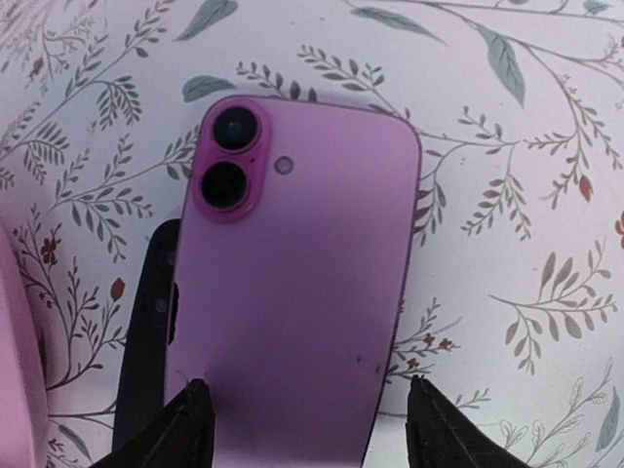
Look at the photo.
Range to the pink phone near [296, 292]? 96 mm
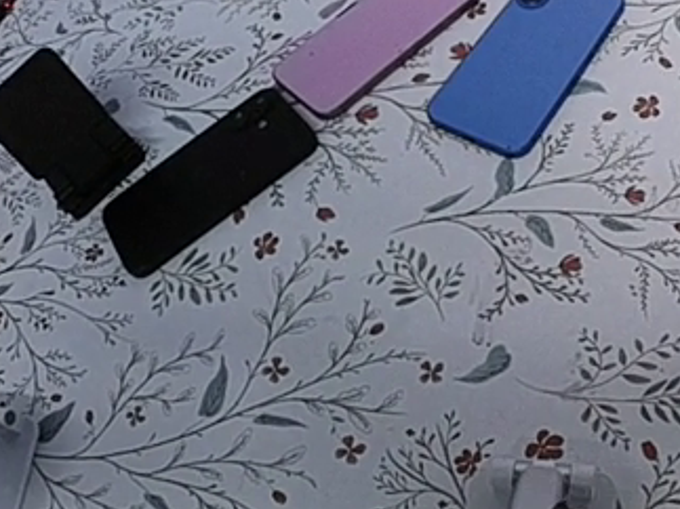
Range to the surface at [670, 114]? 372 mm
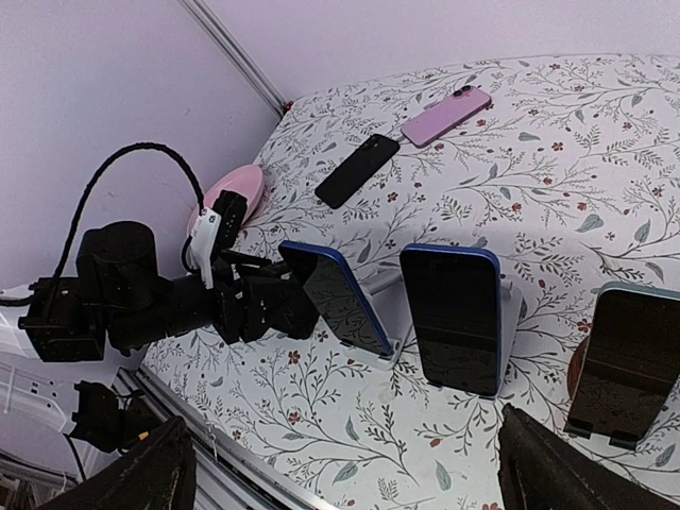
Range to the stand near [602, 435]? 215 mm
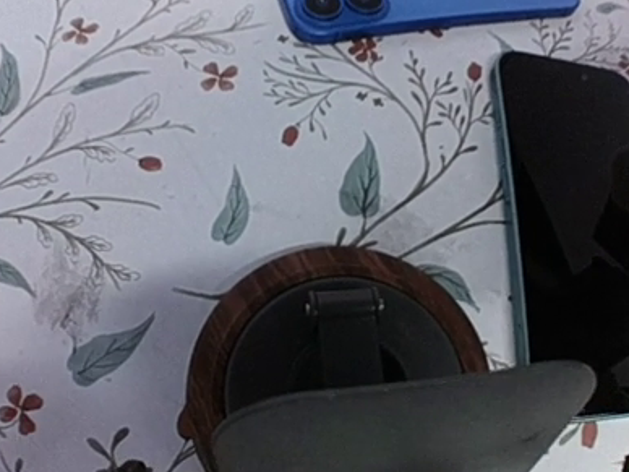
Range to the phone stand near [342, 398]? 77 mm
